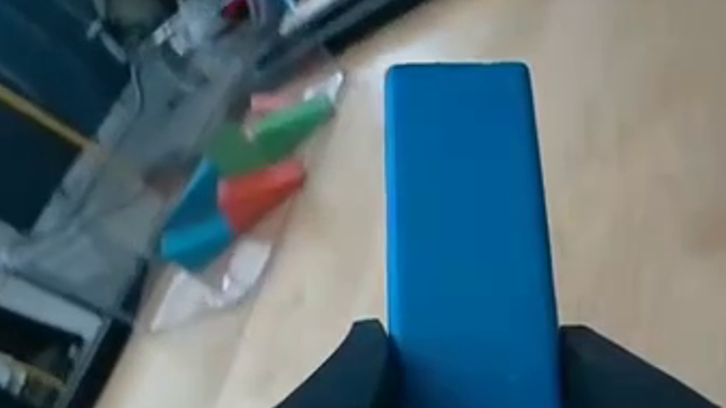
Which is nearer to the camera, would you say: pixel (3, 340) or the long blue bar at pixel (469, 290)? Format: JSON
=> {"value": "long blue bar at pixel (469, 290)"}
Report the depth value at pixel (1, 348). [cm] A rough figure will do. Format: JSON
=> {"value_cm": 255}
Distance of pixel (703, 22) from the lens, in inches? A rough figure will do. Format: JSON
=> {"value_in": 12}
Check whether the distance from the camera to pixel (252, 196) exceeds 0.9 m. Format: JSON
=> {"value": false}
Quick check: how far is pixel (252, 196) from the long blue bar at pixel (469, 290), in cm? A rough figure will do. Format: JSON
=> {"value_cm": 41}
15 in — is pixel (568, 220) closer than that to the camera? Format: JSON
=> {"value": true}
